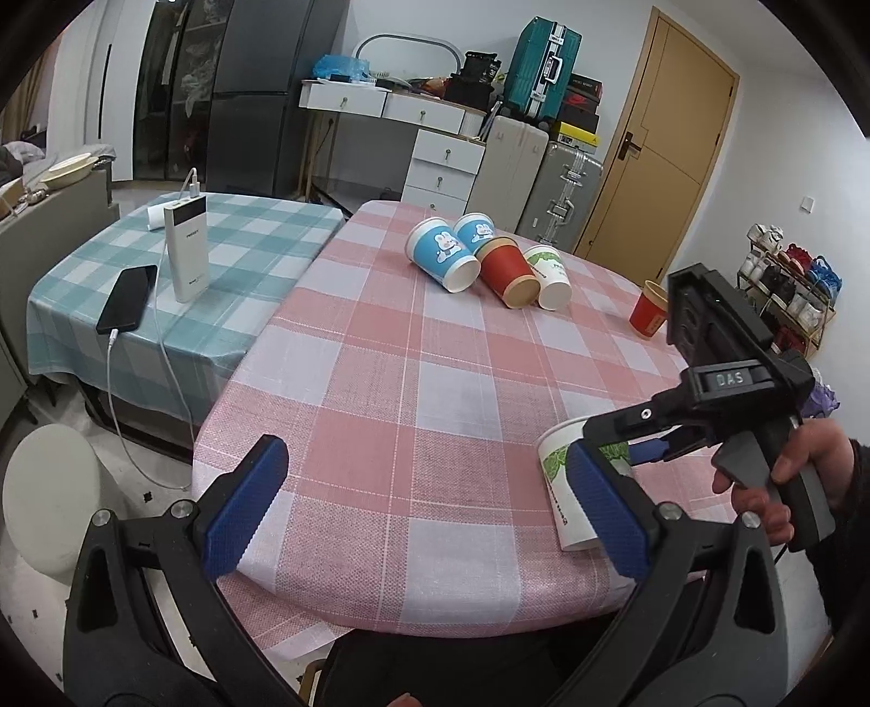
**Question:** The red cup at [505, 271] is the target. Which way does the white power bank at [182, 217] have to move in the image to reach it, right or left? Return JSON.
**Answer:** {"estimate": "right"}

**Question:** With an aperture of 4 in, is the gripper too narrow for the red cup? Return JSON.
**Answer:** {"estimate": false}

